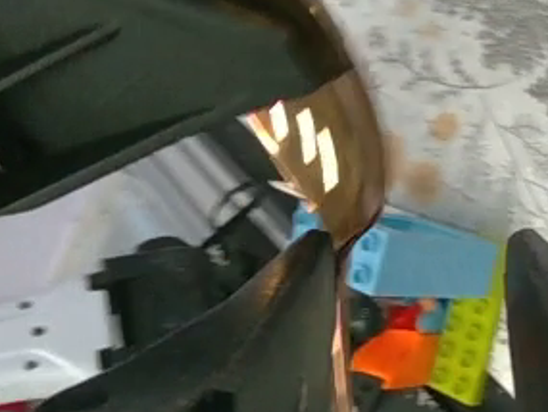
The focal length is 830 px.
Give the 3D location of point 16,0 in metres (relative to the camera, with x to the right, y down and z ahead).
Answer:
(-0.044, -0.036, 0.153)

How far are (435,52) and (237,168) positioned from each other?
210 millimetres

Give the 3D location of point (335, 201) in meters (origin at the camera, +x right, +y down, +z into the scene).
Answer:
(0.011, -0.001, 0.147)

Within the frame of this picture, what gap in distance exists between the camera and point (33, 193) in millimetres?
175

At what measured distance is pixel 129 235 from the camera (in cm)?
79.1

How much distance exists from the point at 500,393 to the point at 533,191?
0.118m

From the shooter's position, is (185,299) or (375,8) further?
(375,8)

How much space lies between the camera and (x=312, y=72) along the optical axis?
0.462 ft

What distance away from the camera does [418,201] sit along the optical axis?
53.4 centimetres

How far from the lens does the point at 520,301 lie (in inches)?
4.88

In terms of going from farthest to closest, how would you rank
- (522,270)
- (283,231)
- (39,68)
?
(283,231), (39,68), (522,270)

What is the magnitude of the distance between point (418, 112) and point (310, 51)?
1.348 ft

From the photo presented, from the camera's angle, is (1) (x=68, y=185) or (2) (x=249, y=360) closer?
(2) (x=249, y=360)

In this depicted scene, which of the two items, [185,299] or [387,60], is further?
[387,60]

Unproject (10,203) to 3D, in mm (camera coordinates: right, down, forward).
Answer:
(-51, -1, 176)

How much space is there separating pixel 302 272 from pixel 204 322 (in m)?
0.022

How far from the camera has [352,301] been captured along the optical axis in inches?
20.08

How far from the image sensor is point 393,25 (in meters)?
0.566

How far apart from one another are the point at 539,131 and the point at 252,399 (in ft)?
1.370

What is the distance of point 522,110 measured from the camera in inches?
18.79

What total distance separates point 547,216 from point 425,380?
0.407ft

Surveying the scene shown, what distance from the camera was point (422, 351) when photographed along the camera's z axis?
49.4cm

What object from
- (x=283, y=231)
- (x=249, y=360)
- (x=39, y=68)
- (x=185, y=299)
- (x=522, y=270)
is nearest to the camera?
(x=249, y=360)
